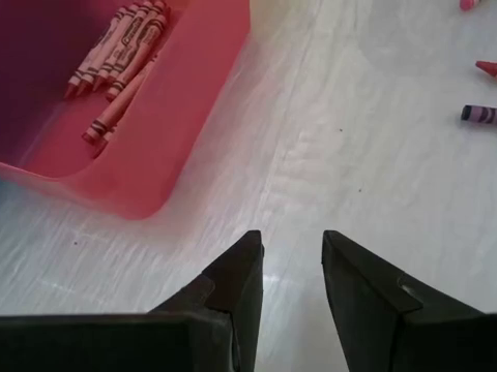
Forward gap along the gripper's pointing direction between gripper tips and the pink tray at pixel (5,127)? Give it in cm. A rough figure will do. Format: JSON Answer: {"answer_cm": 11}
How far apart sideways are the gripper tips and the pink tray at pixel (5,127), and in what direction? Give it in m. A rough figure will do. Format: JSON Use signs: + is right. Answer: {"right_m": -0.17}
